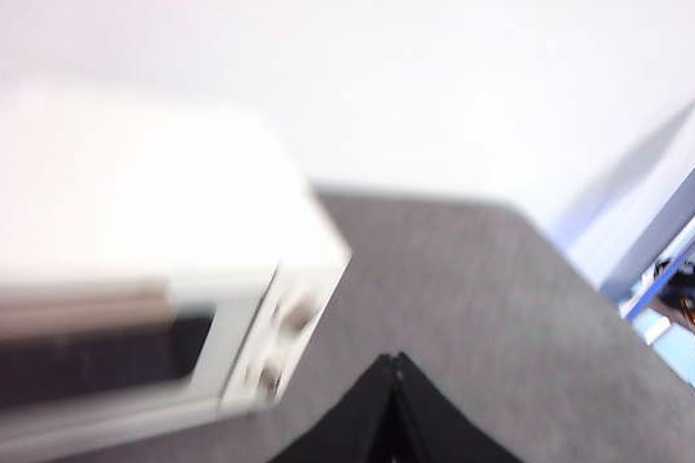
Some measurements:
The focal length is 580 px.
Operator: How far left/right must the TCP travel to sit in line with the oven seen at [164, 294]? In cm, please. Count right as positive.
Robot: -15.0
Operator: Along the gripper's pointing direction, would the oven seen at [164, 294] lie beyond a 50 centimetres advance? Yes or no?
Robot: no
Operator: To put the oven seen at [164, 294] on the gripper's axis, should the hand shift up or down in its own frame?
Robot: down
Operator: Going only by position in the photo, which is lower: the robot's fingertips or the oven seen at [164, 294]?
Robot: the robot's fingertips
